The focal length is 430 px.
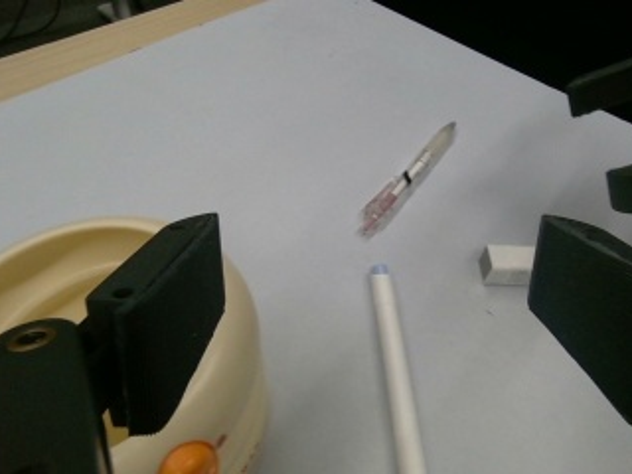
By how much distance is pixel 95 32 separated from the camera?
1.507 ft

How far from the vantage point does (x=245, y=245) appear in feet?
0.903

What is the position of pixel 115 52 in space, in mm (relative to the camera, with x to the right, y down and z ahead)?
(-195, -181, 435)

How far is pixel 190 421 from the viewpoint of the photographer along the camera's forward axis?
0.396 feet

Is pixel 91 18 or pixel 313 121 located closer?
pixel 313 121

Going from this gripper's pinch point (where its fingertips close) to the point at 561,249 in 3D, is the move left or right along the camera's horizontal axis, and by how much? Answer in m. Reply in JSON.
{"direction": "right", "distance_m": 0.033}

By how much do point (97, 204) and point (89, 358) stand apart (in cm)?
24.6

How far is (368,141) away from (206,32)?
21.6 cm

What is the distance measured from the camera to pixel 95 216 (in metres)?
0.283

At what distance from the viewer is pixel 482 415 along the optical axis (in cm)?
21.7

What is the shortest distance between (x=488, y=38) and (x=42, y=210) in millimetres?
591

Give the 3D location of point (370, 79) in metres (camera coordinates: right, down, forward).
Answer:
(0.052, -0.149, 0.404)

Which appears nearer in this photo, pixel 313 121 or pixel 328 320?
pixel 328 320

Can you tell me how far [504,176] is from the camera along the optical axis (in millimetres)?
331

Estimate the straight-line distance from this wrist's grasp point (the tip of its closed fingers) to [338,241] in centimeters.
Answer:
17.1

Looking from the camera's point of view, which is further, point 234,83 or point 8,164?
point 234,83

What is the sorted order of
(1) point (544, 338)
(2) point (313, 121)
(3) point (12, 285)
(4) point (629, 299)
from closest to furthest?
1. (4) point (629, 299)
2. (3) point (12, 285)
3. (1) point (544, 338)
4. (2) point (313, 121)

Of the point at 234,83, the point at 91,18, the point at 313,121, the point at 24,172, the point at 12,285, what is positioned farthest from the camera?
the point at 91,18

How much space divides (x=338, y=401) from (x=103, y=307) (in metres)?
0.168

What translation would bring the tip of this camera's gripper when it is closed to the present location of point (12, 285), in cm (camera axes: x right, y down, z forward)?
(-12.3, 1.5, 4.5)

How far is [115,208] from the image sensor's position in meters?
0.288

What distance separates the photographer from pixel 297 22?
0.462 meters

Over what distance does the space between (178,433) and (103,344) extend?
0.055 meters

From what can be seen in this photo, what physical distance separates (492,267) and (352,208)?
10.2cm

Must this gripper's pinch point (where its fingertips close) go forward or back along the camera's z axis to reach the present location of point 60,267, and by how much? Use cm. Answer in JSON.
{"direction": "forward", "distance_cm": 5.7}

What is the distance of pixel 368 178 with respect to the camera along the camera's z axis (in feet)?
1.049

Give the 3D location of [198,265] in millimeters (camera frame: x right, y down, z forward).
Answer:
(-24, 6, 92)
